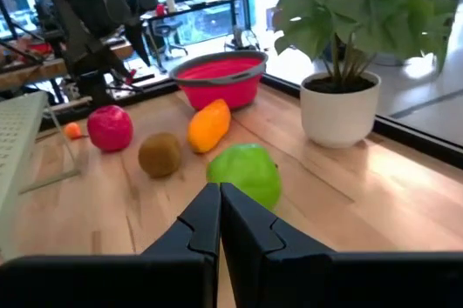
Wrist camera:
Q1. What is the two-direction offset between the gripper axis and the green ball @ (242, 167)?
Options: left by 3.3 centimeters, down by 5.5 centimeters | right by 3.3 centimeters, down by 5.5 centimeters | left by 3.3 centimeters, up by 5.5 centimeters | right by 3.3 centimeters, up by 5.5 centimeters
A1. right by 3.3 centimeters, down by 5.5 centimeters

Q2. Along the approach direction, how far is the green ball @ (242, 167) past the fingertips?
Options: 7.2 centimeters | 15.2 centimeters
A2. 15.2 centimeters

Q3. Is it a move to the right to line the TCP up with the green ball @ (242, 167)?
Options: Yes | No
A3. Yes

